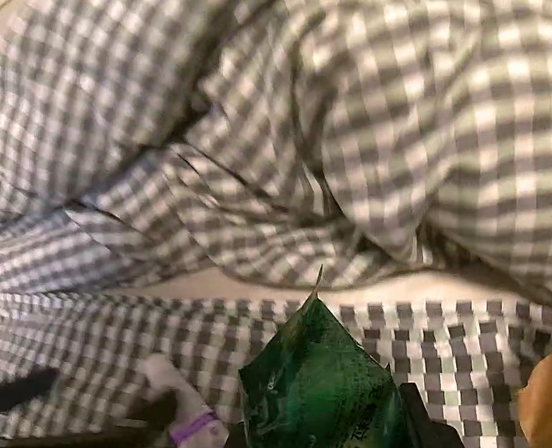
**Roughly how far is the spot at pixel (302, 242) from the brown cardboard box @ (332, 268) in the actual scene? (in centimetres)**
no brown cardboard box visible

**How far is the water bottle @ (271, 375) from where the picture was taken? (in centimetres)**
water bottle not found

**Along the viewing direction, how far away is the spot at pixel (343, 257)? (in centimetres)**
24.8 cm

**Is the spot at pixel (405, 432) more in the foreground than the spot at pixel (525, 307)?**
yep

